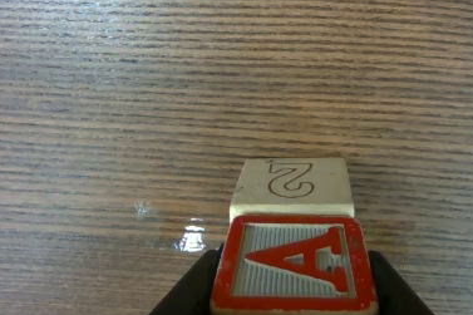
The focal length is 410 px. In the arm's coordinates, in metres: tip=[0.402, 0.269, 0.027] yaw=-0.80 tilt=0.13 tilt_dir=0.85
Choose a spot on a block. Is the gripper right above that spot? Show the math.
Block: pixel (287, 186)
Where the gripper would land: (297, 198)
Gap right in the image: about -0.002 m
Gap up in the image: about 0.013 m
Image right, in the arm's axes = (cos(yaw), sin(yaw)) = (cos(-0.80), sin(-0.80)) = (0.697, -0.717)
Image up, in the arm's axes = (-sin(yaw), cos(yaw)) = (0.717, 0.697)
Move = gap right * image right + gap up * image up = -0.002 * (0.697, -0.717) + 0.013 * (0.717, 0.697) = (0.008, 0.010) m
Goal = tip + move = (0.402, 0.269) + (0.008, 0.010) = (0.410, 0.279) m
Distance to move = sqrt(0.008^2 + 0.010^2) = 0.013 m
Lined up (within 0.02 m)? 0.013 < 0.02, so yes
